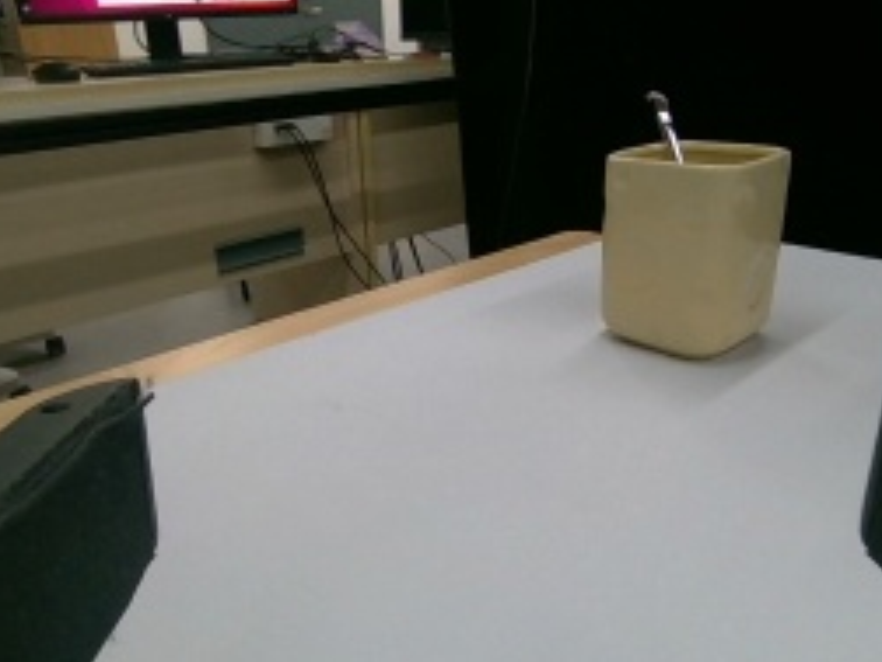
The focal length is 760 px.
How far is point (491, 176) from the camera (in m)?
1.519
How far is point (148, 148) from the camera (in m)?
1.409
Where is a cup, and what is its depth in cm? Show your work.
Location: (694, 211)
Edges: (602, 243), (773, 253)
Size in the image = sqrt((773 - 602)^2 + (253 - 243)^2) = 171 px
Physical size ≈ 9.4 cm
Depth = focal length * physical size / size in the image = 760 * 9.4 / 171 = 41.8 cm
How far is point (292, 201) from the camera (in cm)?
163.3
